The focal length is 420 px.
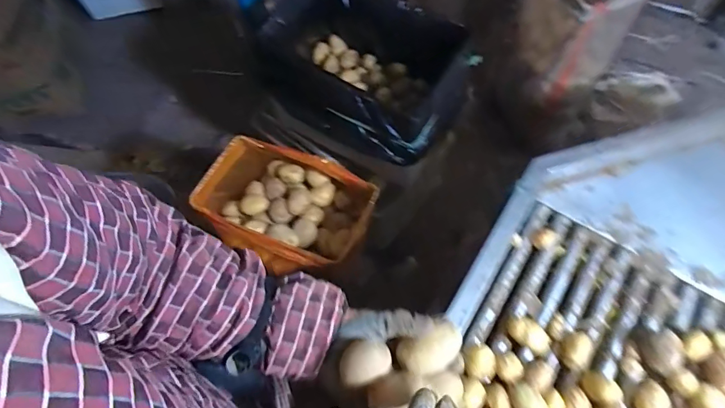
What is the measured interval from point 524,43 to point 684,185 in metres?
0.686

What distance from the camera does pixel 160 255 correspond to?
14.07 inches

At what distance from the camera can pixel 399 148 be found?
830 mm

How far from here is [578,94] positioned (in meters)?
1.264

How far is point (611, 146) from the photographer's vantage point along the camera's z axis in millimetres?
610

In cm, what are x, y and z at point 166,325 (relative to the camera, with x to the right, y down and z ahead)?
(-16.8, 10.4, 36.2)

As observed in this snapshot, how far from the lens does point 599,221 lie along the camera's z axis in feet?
1.990

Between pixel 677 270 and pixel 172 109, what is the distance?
161.1 cm

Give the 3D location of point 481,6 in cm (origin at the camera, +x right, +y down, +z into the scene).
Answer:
(51.4, -85.1, 181.7)

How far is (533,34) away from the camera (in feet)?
3.765

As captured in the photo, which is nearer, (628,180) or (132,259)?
(132,259)

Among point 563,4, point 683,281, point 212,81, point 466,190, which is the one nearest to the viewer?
point 683,281

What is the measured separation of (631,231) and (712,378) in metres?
0.198

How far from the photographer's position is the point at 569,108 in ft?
4.405

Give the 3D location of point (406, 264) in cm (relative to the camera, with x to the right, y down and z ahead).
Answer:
(14.1, 19.8, 137.0)

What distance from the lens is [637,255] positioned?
0.588 m

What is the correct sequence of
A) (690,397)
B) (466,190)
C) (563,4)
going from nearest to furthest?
(690,397), (563,4), (466,190)

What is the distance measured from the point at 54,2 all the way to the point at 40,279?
1.509 metres

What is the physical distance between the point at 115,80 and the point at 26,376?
1657 mm

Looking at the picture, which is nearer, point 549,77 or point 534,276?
point 534,276

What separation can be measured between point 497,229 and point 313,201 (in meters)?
0.451

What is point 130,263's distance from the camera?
29.7cm

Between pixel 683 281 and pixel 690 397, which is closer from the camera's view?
pixel 690 397
